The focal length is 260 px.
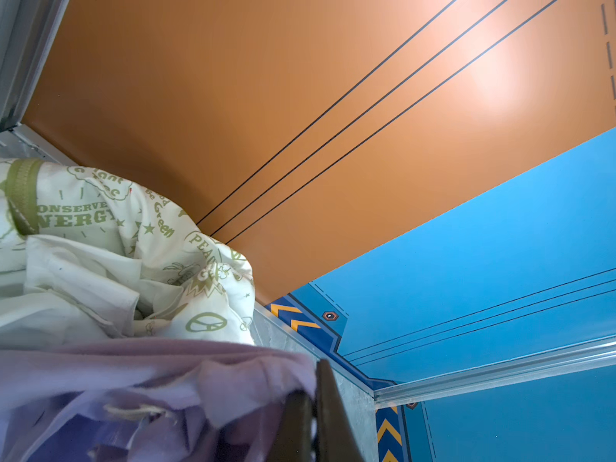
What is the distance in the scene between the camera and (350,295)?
658 millimetres

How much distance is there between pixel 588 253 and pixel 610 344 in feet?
1.08

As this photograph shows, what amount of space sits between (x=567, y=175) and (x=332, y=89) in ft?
1.36

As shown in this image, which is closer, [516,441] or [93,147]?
[93,147]

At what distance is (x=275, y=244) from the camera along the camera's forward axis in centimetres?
57.9

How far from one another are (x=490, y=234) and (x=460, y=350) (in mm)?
420

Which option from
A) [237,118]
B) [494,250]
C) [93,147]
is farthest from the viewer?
[494,250]

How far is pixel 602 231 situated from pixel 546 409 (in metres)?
0.48

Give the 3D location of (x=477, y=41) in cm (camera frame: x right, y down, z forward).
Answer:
(21.9, -22.8, 32.3)

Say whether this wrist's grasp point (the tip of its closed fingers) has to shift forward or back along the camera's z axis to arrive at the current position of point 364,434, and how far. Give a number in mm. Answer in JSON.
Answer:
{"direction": "back", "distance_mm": 33}

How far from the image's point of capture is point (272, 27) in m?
0.34

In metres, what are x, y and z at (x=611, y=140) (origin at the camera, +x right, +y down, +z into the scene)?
(0.461, -0.128, 0.376)

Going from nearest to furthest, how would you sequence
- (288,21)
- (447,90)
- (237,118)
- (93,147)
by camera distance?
(288,21), (447,90), (237,118), (93,147)

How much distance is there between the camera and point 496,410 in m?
0.73

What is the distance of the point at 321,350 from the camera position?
824 mm

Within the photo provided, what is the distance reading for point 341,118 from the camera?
0.40 metres

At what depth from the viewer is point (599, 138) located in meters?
0.38

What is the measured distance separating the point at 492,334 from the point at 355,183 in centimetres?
58.7

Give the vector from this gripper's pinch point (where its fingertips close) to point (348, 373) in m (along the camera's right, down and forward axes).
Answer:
(0.133, 0.397, 0.774)

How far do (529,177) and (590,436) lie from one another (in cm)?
63.4

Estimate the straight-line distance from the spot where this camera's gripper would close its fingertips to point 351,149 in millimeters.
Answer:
384

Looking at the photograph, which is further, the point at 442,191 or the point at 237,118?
the point at 442,191

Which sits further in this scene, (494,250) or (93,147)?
(494,250)

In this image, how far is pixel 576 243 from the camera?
0.49 m

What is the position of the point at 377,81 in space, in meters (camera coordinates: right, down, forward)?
(0.100, -0.200, 0.365)

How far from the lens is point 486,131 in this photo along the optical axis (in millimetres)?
386

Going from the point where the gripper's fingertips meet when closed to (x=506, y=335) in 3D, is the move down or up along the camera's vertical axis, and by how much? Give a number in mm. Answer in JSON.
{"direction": "down", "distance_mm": 216}
